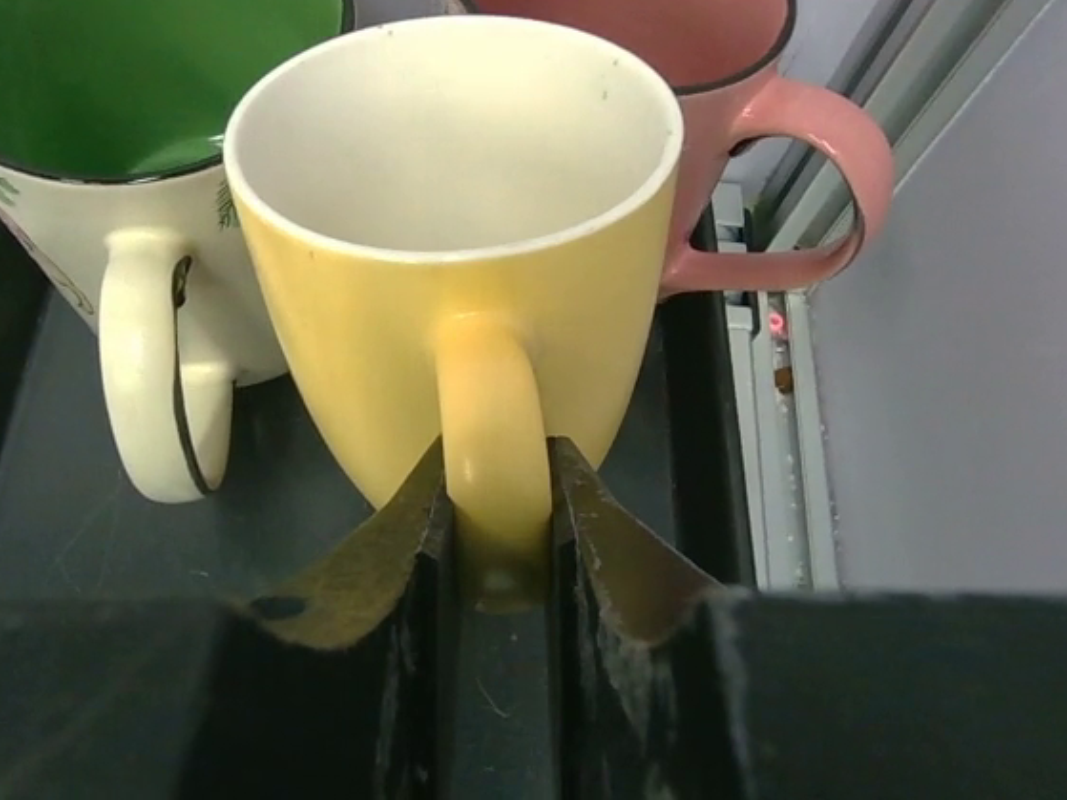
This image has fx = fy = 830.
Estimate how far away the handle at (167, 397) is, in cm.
19.1
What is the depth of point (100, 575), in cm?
24.0
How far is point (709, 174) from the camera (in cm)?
20.9
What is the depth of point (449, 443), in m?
0.113
